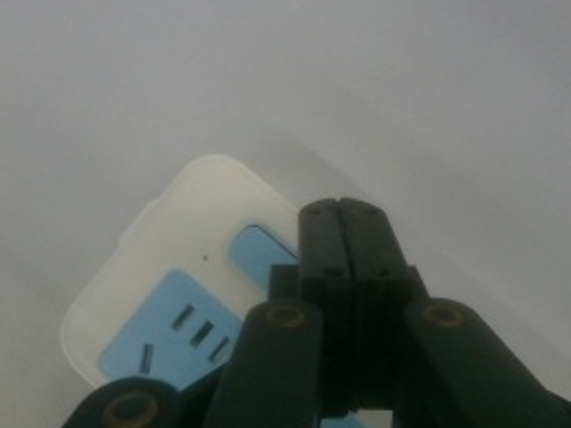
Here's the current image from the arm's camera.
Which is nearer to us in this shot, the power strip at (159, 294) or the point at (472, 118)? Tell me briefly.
The power strip at (159, 294), by the look of it.
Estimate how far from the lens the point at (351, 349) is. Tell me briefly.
8.1 centimetres from the camera.
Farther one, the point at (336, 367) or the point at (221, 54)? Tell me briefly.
I'd go with the point at (221, 54).
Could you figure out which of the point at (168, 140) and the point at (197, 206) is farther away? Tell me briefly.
The point at (168, 140) is the more distant one.
